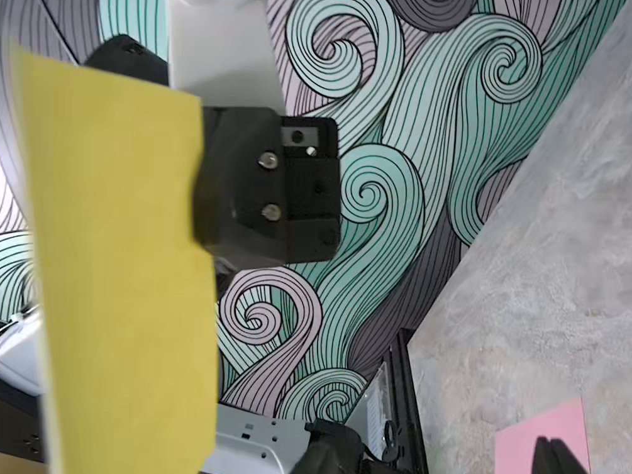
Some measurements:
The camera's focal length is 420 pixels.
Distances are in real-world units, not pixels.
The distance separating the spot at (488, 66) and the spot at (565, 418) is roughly 51.0 cm.
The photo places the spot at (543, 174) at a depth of 54.3 cm.
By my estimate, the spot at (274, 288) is 80.9 cm from the camera.
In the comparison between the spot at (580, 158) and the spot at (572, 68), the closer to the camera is the spot at (580, 158).
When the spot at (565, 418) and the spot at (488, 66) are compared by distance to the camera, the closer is the spot at (565, 418).
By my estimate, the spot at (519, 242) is 53.5 cm from the camera.
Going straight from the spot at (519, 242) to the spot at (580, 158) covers 13.0 cm.
